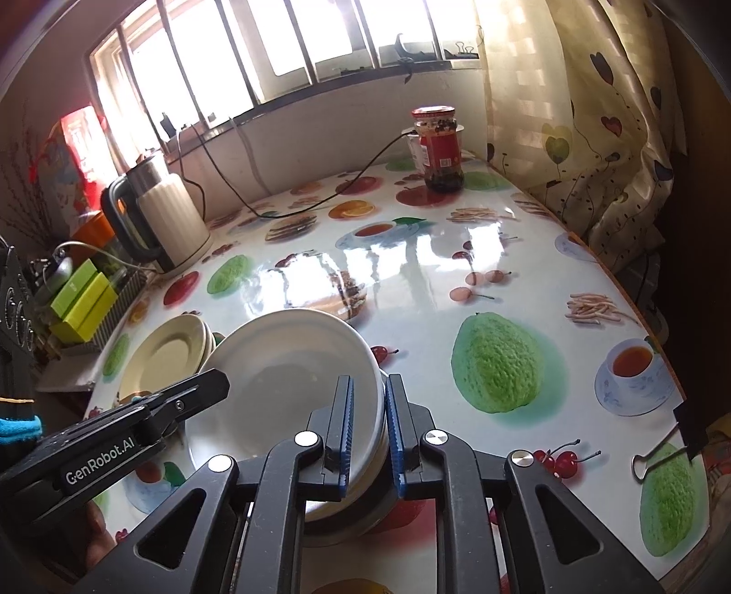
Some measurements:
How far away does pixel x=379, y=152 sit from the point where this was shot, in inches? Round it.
About 22 inches.
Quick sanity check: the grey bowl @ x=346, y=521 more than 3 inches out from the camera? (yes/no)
Yes.
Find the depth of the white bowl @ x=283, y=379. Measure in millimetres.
About 159 millimetres.
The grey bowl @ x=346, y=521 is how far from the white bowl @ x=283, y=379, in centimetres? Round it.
About 9 centimetres.
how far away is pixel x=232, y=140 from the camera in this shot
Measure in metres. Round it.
About 0.52 metres.
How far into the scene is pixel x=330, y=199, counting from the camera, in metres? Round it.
About 0.50 metres.
